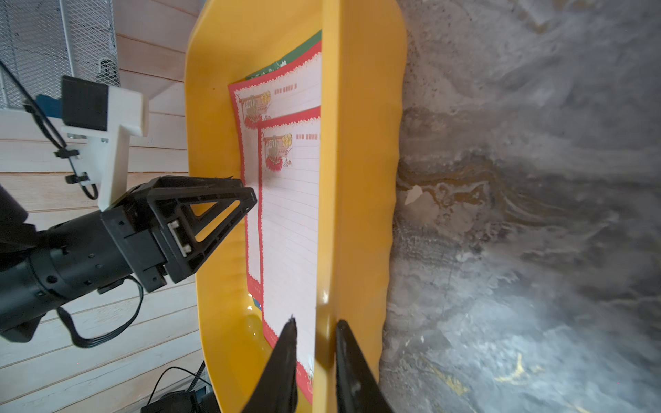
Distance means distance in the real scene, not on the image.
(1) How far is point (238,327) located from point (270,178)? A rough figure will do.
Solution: roughly 0.20 m
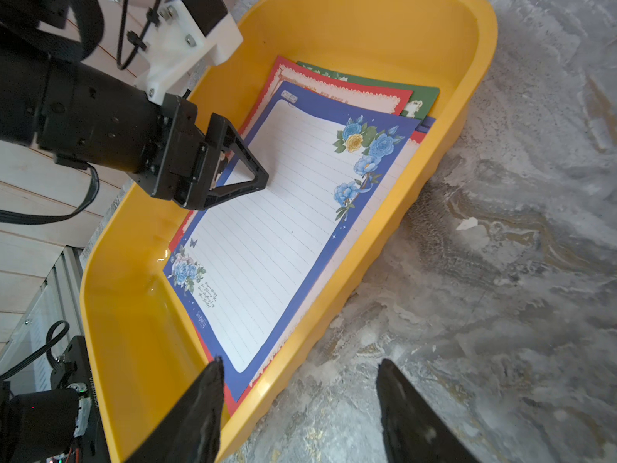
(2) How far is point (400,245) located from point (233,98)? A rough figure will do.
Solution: roughly 0.23 m
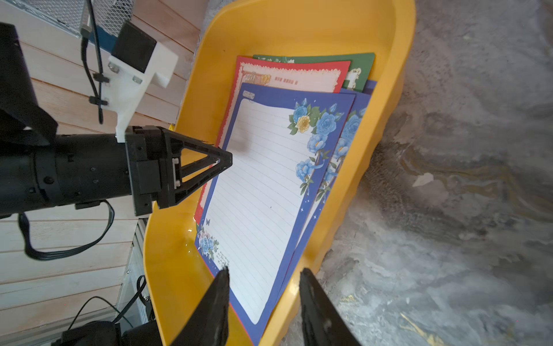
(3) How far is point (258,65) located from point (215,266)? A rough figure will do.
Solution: roughly 0.26 m
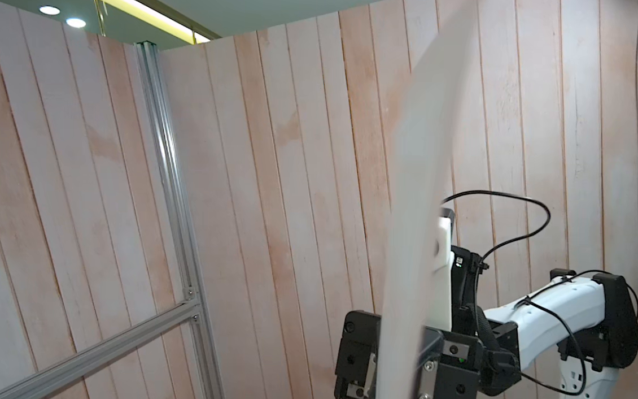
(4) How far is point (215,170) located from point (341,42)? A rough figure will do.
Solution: roughly 0.39 m
